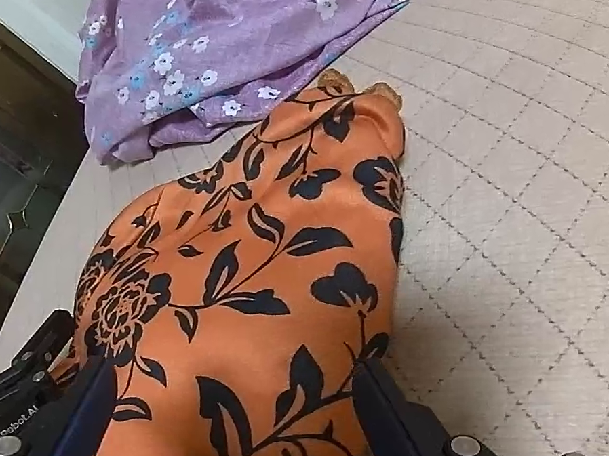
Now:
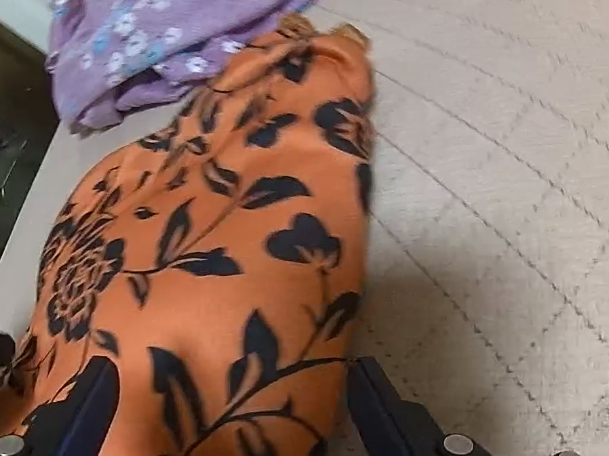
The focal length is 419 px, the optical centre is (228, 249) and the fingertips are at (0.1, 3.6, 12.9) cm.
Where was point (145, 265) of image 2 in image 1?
[192, 301]
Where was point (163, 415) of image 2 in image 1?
[209, 437]
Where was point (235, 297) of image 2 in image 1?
[282, 335]
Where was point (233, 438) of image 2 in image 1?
out of view
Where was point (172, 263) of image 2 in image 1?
[220, 301]
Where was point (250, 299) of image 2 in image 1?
[296, 336]
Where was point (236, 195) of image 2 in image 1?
[281, 241]
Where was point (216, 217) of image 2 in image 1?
[263, 260]
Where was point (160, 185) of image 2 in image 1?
[203, 225]
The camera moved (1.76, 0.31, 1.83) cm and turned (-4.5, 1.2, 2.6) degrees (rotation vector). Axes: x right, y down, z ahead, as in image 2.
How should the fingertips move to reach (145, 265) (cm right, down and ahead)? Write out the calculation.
In image 1: (192, 301)
Lens distortion: small
Corrected for the turn = (192, 301) rotated by (4.5, -1.2, -2.6) degrees = (185, 270)
Disparity in x = 185 - 145 = 40 px
Pixels from centre = 185 - 228 = -43 px
Depth = (focal length * move right - pixels from centre * move ahead) / disparity = (419 * 1.76 - (-43) * 1.83) / 40 = (737.44 - (-78.69)) / 40 = 816.13 / 40 = 20.4 cm
Right of the camera = (x - centre x) * depth / focal length = (145 - 228) * 20.4 / 419 = -4.0 cm
Down from the camera = (y - centre y) * depth / focal length = (265 - 249) * 20.4 / 419 = 0.8 cm
From the fingertips = (right, down, depth) - fingertips = (-4.0, 0.8, 20.4) - (0.1, 3.6, 12.9) = (-4.1, -2.8, 7.5) cm
Between the fingers? no
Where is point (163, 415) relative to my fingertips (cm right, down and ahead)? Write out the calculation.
In image 1: (209, 437)
Lens distortion: too large to triangulate
Depth by eye: about 15.0 cm
Right of the camera: about -2.5 cm
Down from the camera: about 6.3 cm
From the fingertips = (right, down, depth) - fingertips = (-2.5, 6.3, 15.0) - (0.1, 3.6, 12.9) = (-2.6, 2.7, 2.1) cm
Between the fingers? no
